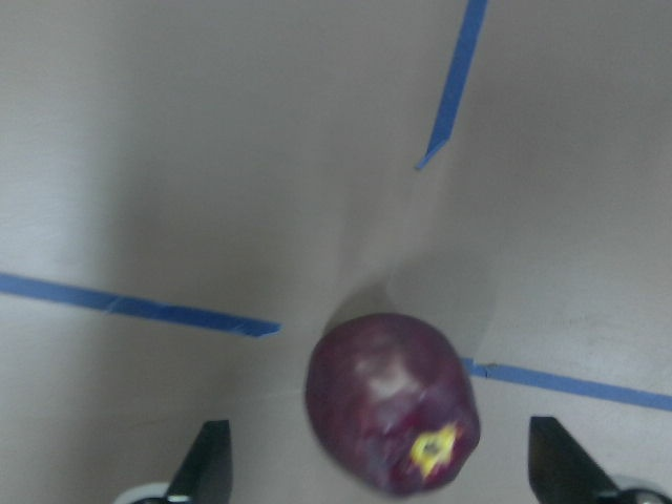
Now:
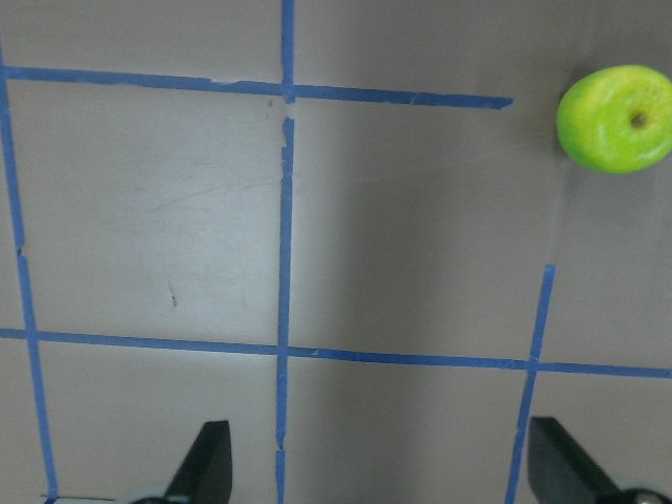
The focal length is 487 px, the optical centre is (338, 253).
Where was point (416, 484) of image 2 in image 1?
out of view
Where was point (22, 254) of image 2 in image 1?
out of view
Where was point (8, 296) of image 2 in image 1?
out of view
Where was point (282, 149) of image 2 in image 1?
out of view
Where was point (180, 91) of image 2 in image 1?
out of view
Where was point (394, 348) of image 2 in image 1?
out of view
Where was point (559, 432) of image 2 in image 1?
on the gripper
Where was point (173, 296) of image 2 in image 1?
out of view
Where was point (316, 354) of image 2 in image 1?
out of view
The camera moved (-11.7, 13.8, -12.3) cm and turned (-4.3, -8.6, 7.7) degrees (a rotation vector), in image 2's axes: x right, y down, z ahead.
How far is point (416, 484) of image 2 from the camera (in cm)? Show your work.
Same point in image 1: out of view, so can't triangulate
Depth by eye ≈ 51.0 cm
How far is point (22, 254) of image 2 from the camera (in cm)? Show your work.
Same point in image 1: out of view, so can't triangulate
Depth by eye ≈ 44.7 cm
